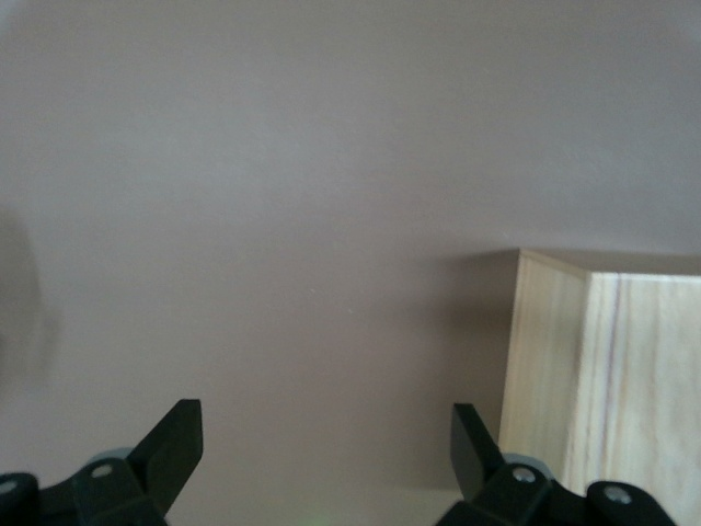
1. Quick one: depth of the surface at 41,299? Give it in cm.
roughly 68.6 cm
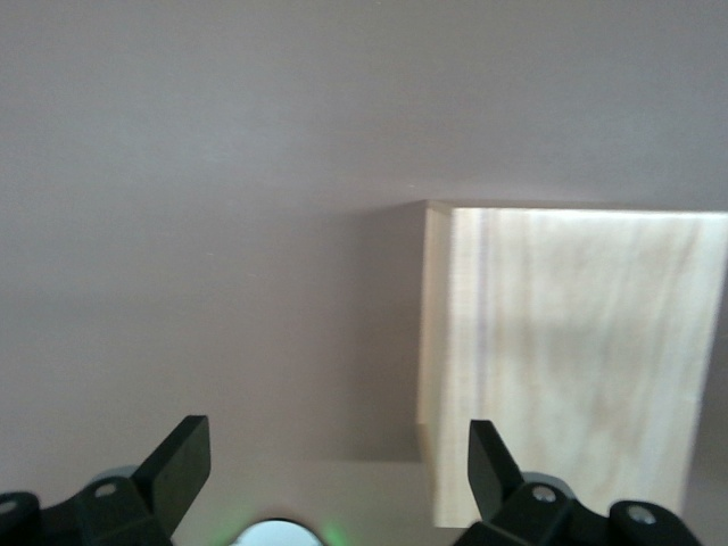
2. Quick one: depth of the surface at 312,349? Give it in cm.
roughly 66.3 cm
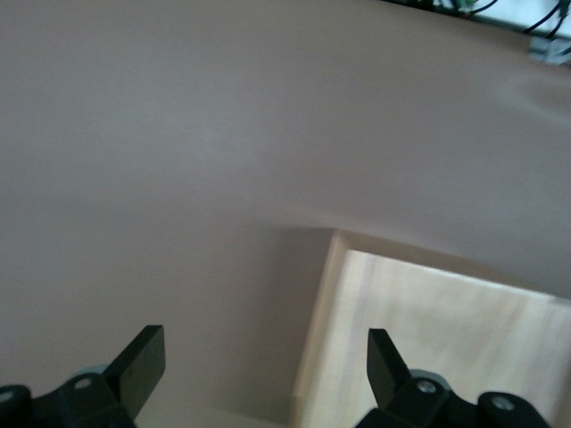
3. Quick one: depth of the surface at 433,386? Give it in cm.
roughly 10.2 cm
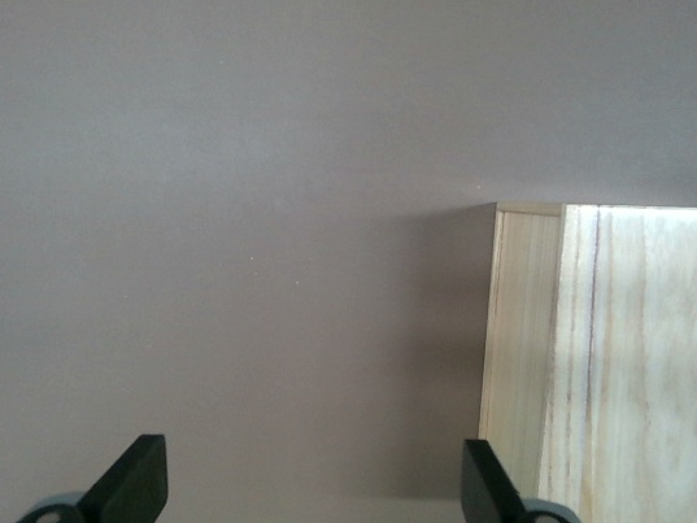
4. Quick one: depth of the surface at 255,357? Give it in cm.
roughly 66.8 cm
